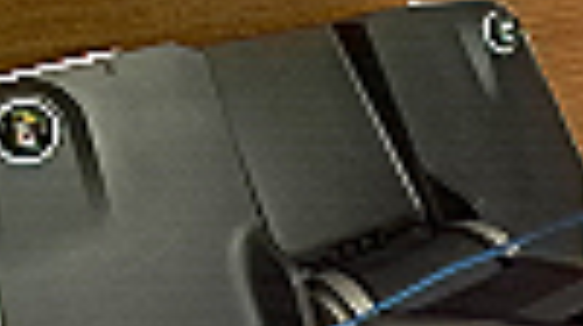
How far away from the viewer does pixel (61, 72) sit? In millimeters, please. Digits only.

447

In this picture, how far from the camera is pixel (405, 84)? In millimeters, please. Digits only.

581

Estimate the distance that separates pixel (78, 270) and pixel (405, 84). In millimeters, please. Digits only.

377

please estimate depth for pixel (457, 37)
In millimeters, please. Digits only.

628

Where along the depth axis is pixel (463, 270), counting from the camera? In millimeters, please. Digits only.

420

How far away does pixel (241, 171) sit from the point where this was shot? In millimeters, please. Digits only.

484

